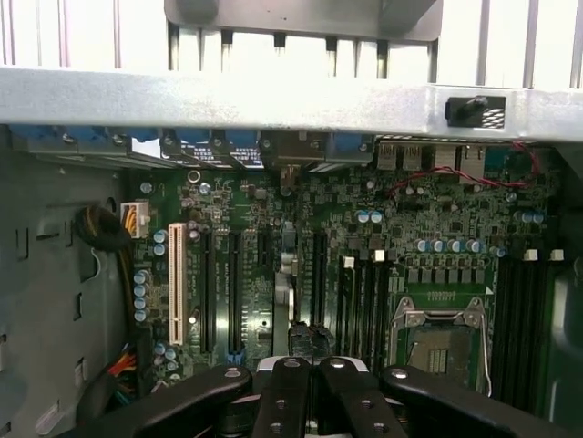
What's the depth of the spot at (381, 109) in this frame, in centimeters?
The spot at (381, 109) sits 11.1 cm from the camera.
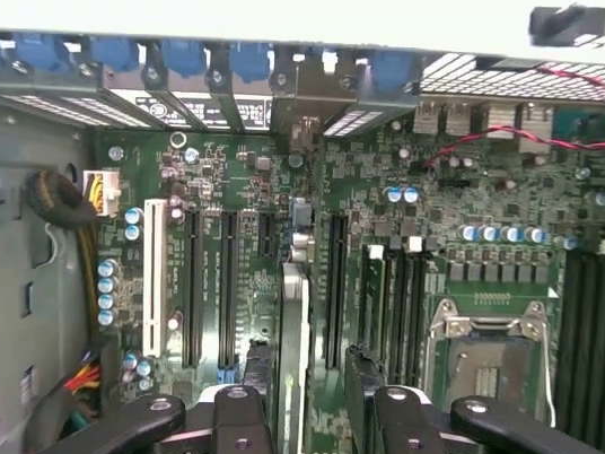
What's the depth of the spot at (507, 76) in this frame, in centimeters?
The spot at (507, 76) sits 18.3 cm from the camera.
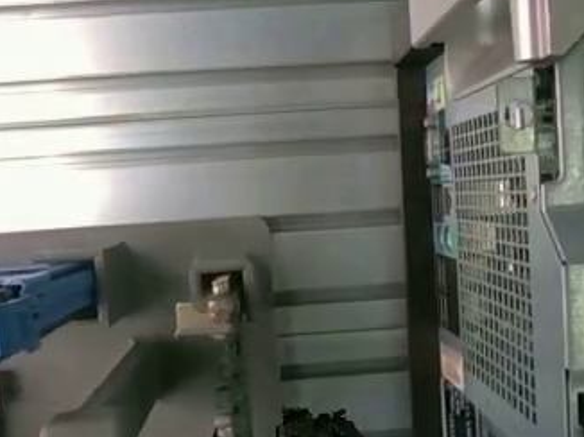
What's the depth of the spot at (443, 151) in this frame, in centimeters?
The spot at (443, 151) sits 33.5 cm from the camera.
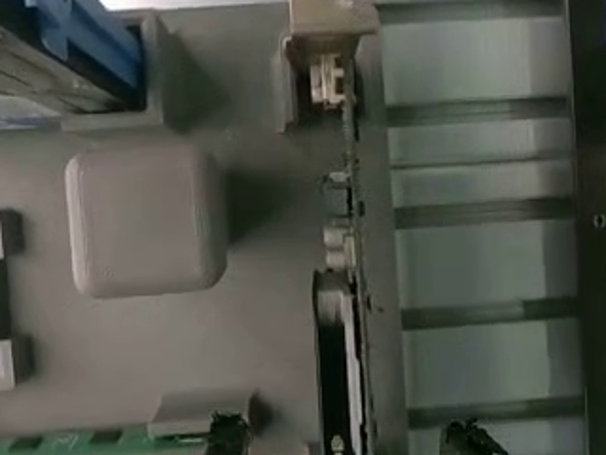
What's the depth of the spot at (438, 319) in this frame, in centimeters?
The spot at (438, 319) sits 29.4 cm from the camera.
